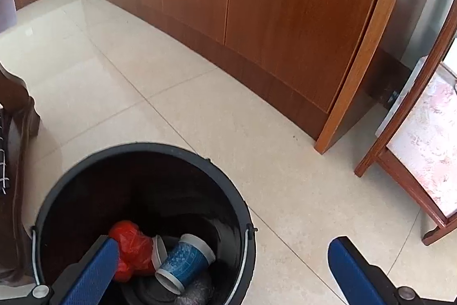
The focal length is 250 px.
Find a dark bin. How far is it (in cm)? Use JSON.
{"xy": [148, 185], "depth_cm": 34.9}
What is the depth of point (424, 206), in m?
0.443
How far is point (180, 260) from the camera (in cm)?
36.4
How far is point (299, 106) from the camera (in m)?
0.625
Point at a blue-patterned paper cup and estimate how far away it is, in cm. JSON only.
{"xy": [191, 257], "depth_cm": 37.3}
